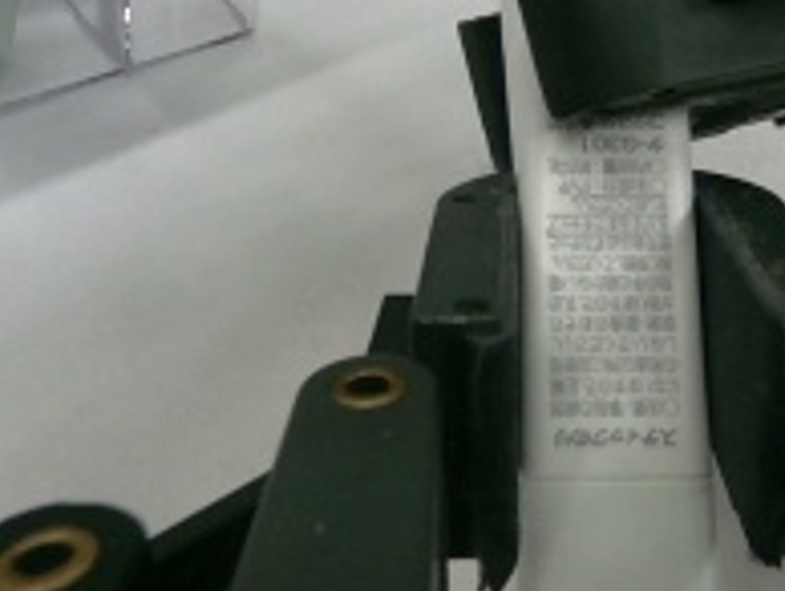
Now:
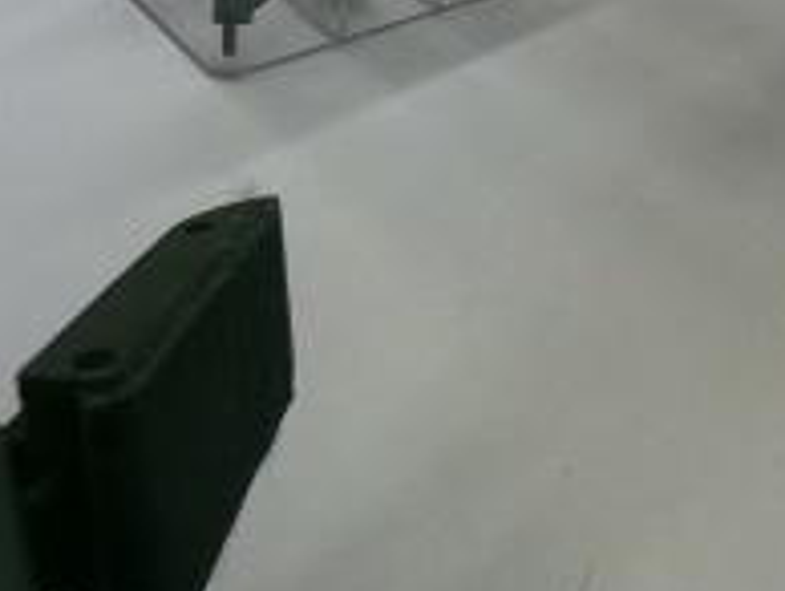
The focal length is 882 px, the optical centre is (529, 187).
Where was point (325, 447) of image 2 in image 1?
out of view
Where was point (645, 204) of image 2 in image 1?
[328, 348]
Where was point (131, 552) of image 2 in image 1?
on the gripper
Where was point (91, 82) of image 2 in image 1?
out of view
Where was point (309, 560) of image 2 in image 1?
out of view
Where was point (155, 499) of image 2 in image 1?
on the gripper
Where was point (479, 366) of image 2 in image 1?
out of view
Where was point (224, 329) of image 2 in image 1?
on the gripper
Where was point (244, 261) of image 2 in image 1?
on the gripper
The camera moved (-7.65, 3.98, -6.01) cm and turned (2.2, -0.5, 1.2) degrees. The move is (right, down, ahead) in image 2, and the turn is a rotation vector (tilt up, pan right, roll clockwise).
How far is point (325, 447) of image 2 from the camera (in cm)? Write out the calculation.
In image 1: out of view, so can't triangulate
Depth ≈ 17.6 cm
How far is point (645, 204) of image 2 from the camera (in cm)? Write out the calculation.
In image 1: (328, 348)
Lens distortion: small
Without the rotation = (328, 348) rotated by (-2.2, 0.5, -1.2) degrees = (338, 387)
Shift in x = 338 − 645 = -307 px
Pixels from centre = 338 − 529 = -191 px
Depth = (focal length × move right − pixels from centre × move ahead) ÷ shift = (882 × (-7.65) − (-191) × (-6.01)) ÷ (-307) = (-6747.3 − 1147.91) ÷ (-307) = -7895.21 ÷ (-307) = 25.7 cm
